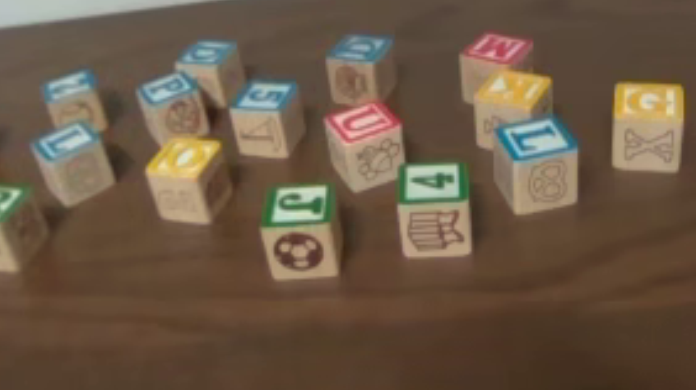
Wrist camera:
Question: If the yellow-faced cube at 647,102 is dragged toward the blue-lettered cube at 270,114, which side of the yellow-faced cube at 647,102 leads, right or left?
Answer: Left

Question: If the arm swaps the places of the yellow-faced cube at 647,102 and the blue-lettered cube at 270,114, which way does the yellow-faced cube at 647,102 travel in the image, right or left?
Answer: Left

